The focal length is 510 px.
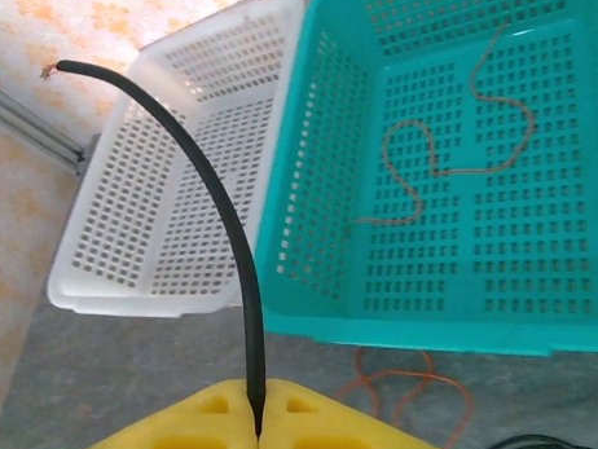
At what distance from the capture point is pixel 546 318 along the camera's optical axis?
1.202 ft

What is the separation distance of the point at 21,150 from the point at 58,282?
1.283 ft

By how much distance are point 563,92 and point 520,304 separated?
186 millimetres

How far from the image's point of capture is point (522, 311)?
0.376 meters

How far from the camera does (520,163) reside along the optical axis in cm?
42.4

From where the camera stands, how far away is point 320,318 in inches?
13.36

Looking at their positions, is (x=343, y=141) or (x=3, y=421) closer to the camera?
(x=343, y=141)

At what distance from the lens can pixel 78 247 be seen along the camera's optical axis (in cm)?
54.0

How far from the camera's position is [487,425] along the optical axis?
1.180 ft

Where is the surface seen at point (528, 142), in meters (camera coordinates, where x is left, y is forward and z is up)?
(-0.188, 0.428, 0.067)

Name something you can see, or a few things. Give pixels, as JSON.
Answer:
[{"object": "seemingly springy black cable", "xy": [236, 233]}]

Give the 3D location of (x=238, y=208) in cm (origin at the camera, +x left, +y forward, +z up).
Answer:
(6.8, 56.2, 1.7)

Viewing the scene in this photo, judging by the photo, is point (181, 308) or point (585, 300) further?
point (181, 308)

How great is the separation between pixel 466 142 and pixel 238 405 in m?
0.421

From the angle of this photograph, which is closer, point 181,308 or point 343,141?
point 181,308

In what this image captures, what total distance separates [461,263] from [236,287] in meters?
0.180

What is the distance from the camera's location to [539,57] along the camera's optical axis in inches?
18.04

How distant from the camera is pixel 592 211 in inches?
15.02
